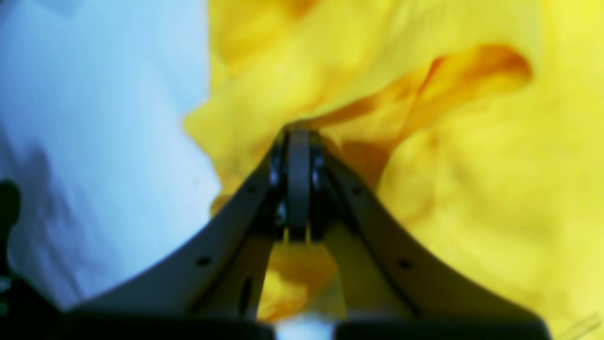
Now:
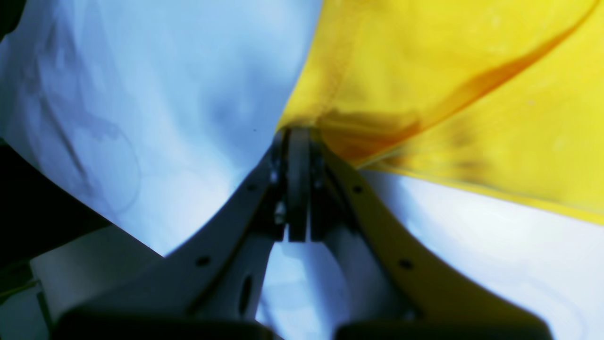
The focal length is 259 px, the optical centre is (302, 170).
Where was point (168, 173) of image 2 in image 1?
hidden
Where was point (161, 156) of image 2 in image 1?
hidden
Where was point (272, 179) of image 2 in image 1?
on the gripper
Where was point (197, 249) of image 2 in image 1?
on the gripper
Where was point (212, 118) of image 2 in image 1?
hidden
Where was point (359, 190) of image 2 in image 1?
on the gripper
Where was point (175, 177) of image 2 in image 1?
hidden
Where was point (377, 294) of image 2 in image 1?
on the gripper
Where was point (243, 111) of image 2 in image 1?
hidden
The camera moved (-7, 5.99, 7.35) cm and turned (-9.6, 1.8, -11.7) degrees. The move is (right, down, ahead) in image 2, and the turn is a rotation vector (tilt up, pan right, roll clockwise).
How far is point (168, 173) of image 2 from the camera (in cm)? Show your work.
Same point in image 1: hidden, so can't triangulate
Depth ≈ 21.0 cm
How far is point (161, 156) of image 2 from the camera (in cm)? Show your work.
Same point in image 1: hidden, so can't triangulate
Depth ≈ 20.8 cm
